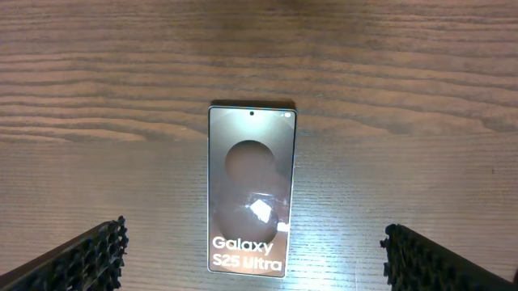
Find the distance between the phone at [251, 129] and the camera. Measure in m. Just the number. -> 0.228
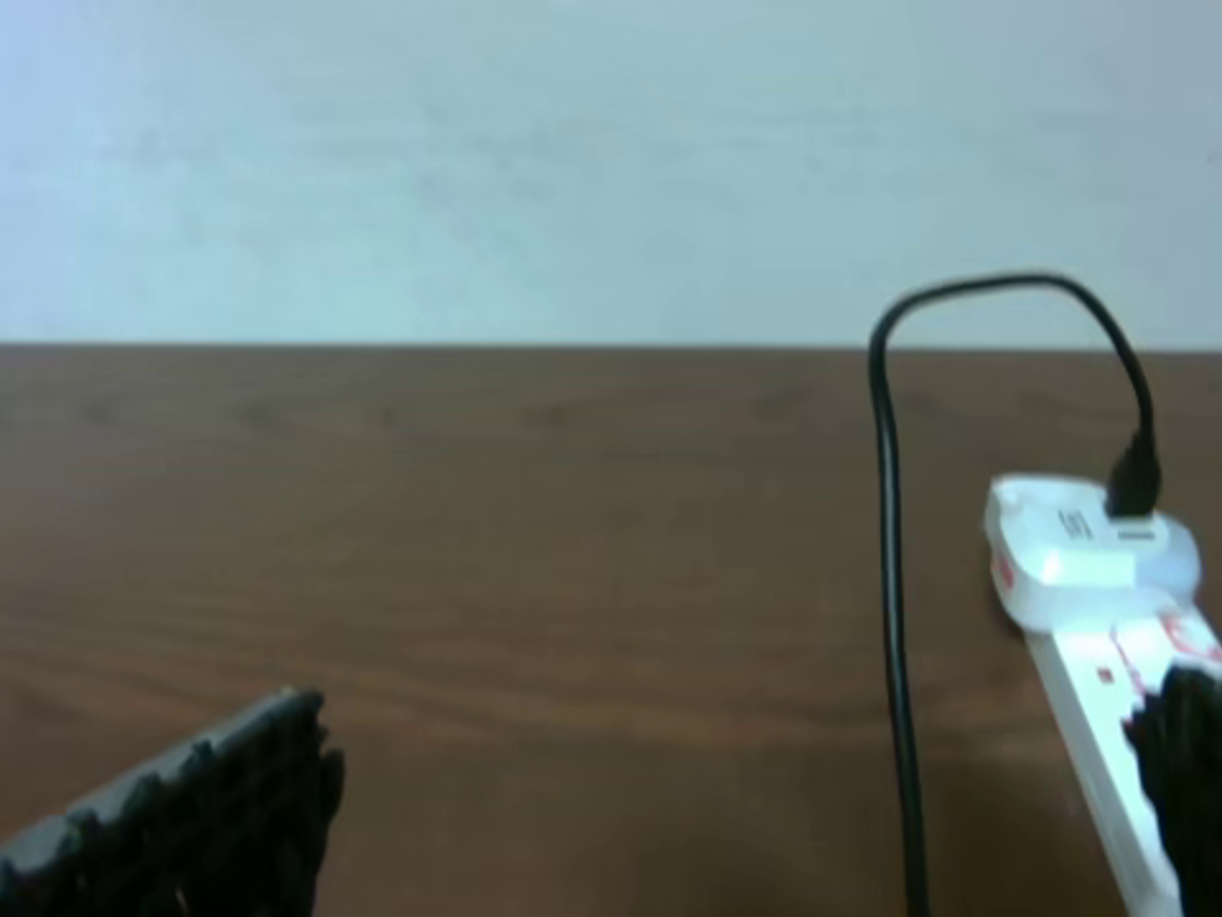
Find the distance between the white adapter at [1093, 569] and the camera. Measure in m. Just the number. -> 0.296
